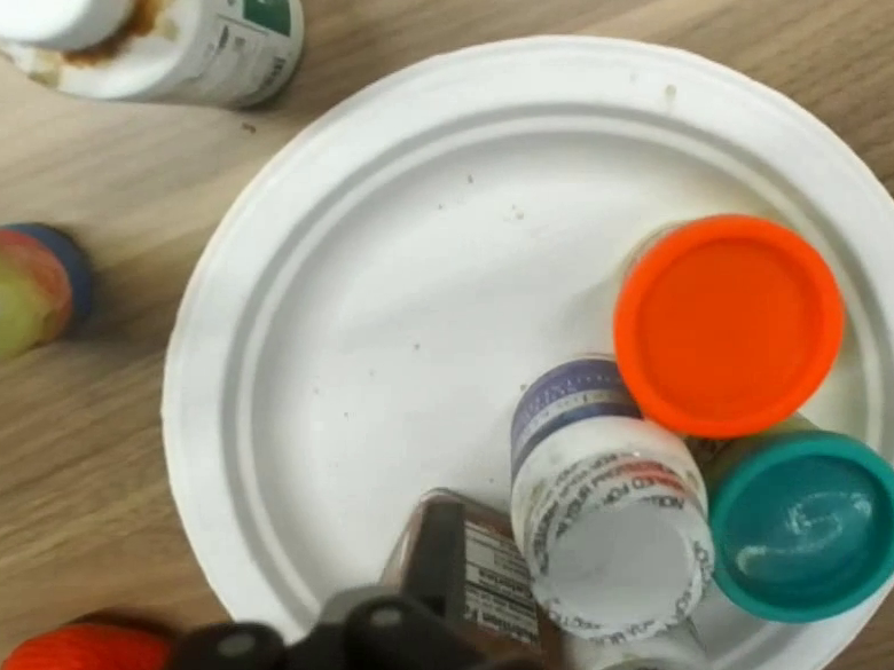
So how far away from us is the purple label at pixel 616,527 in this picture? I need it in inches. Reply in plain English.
The camera sees the purple label at pixel 616,527 at a depth of 6.8 in.
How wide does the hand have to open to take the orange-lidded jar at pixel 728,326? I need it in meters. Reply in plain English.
A grasp on the orange-lidded jar at pixel 728,326 requires a jaw opening of about 0.052 m.
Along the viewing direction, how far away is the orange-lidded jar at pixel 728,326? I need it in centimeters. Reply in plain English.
In camera coordinates, the orange-lidded jar at pixel 728,326 has a depth of 19.0 cm.
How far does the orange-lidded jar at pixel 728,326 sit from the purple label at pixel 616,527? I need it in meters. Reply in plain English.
Between the purple label at pixel 616,527 and the orange-lidded jar at pixel 728,326, the distance is 0.054 m.
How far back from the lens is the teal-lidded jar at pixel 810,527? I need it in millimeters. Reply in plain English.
The teal-lidded jar at pixel 810,527 has a depth from the camera of 208 mm.
